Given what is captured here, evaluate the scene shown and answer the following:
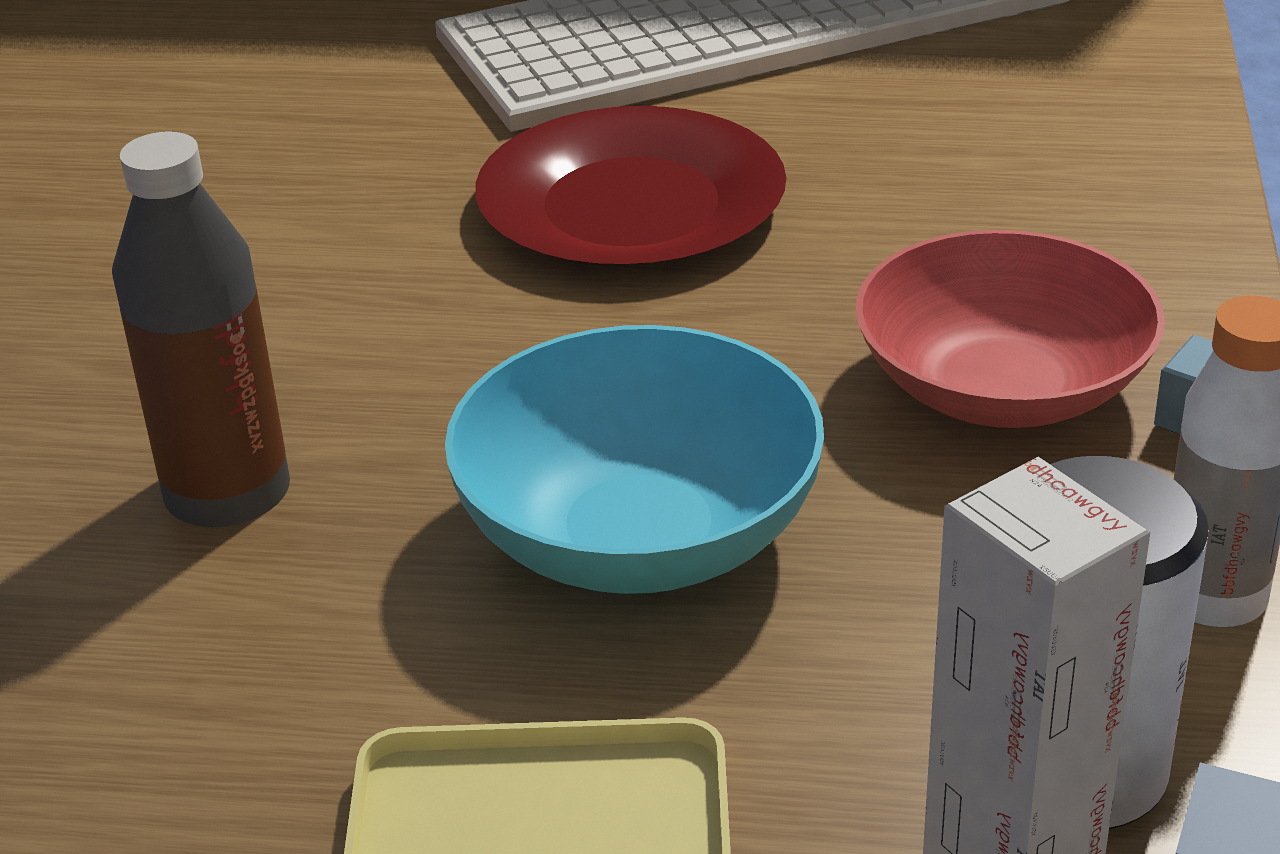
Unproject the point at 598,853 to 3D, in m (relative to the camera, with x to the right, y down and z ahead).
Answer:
(-0.015, 0.149, 0.733)

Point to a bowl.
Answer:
[635, 456]

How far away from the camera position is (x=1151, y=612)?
0.671 meters

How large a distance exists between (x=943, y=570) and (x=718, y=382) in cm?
31.5

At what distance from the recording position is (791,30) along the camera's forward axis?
1.211 meters

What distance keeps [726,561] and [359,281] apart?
0.317 meters

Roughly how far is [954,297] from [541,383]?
0.209 meters

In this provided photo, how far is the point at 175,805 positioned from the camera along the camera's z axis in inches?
30.03

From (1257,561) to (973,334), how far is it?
0.216m

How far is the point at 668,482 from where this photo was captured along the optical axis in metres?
0.897

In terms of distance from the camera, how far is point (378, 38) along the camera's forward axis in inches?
49.53

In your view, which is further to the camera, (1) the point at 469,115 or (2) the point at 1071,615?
(1) the point at 469,115

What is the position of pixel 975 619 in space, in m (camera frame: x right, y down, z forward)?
(0.096, 0.055, 0.599)

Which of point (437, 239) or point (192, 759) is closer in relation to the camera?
point (192, 759)

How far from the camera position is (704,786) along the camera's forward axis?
0.756 meters

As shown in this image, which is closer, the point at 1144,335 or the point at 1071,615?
the point at 1071,615

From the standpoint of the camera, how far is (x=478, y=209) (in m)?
1.093

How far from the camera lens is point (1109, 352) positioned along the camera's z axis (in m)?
0.945
